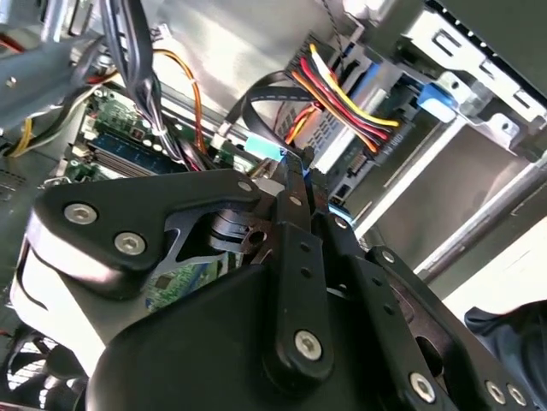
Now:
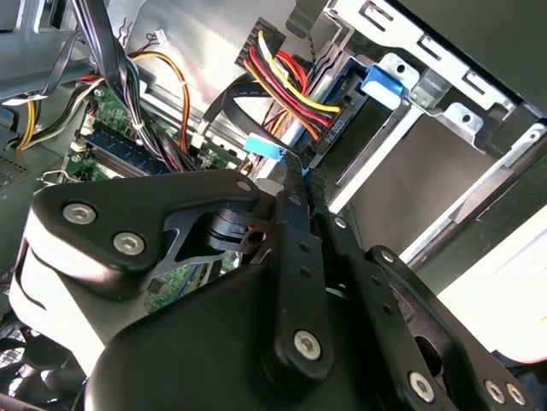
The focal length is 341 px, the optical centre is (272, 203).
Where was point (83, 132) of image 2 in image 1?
[87, 136]
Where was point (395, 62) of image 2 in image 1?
[451, 80]
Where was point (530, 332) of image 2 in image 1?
[504, 289]
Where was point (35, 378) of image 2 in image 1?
[60, 388]
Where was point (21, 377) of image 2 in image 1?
[46, 388]
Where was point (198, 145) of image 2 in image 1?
[218, 147]
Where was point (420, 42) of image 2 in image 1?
[481, 65]
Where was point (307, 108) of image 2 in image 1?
[363, 121]
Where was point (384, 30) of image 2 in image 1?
[451, 55]
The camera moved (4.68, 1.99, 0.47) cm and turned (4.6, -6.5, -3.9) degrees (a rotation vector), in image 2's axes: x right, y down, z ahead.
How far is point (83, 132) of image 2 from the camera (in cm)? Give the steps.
Match in image 1: (87, 136)
Lens distortion: small
Corrected for the turn = (87, 136) rotated by (-4.6, 6.5, 3.9) degrees = (140, 156)
Shift in x = 140 - 83 = 57 px
Pixels from centre = 140 - 272 = -132 px
Depth = (focal length * move right - pixels from centre * move ahead) / shift = (341 * 4.68 - (-132) * 0.47) / 57 = (1595.88 - (-62.04)) / 57 = 1657.92 / 57 = 29.1 cm
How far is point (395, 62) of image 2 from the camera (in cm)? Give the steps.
Match in image 1: (451, 80)
Lens distortion: small
Corrected for the turn = (451, 80) rotated by (-4.6, 6.5, 3.9) degrees = (506, 117)
Shift in x = 506 - 395 = 111 px
Pixels from centre = 506 - 272 = 234 px
Depth = (focal length * move right - pixels from centre * move ahead) / shift = (341 * 4.68 - 234 * 0.47) / 111 = (1595.88 - 109.98) / 111 = 1485.9 / 111 = 13.4 cm
